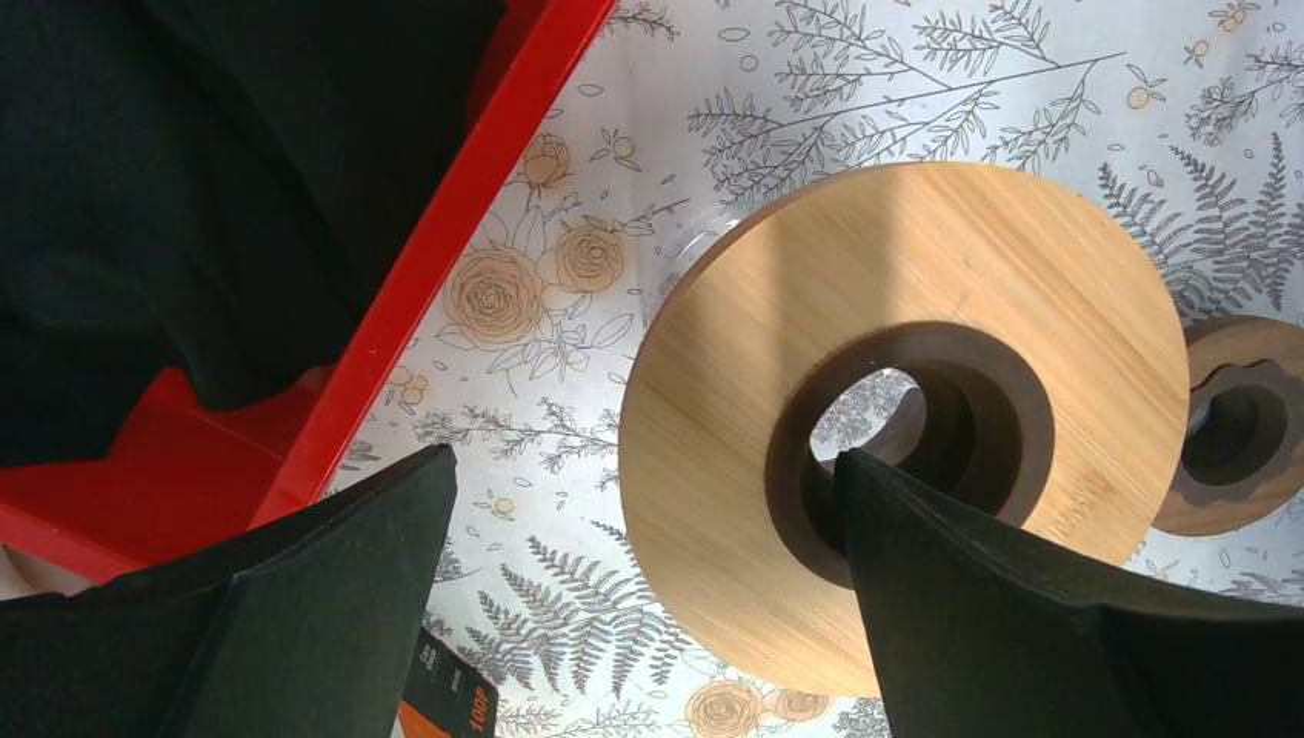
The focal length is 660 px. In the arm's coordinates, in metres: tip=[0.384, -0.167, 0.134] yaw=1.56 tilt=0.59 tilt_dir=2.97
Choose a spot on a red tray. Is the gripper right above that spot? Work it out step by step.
Red tray: pixel (205, 472)
Going straight down, the gripper lands at: (645, 459)
Gap right in the image ≈ -0.155 m
Gap up in the image ≈ -0.043 m
Image right, in the arm's axes = (cos(yaw), sin(yaw)) = (cos(1.56), sin(1.56)) = (0.011, 1.000)
Image up, in the arm's axes = (-sin(yaw), cos(yaw)) = (-1.000, 0.011)
Move = gap right * image right + gap up * image up = -0.155 * (0.011, 1.000) + (-0.043) * (-1.000, 0.011) = (0.041, -0.155) m
New position = tip + move = (0.384, -0.167) + (0.041, -0.155) = (0.425, -0.322) m
Distance to move = sqrt(0.041^2 + (-0.155)^2) = 0.160 m
Lined up (within 0.02 m)? 0.160 >= 0.02, so no
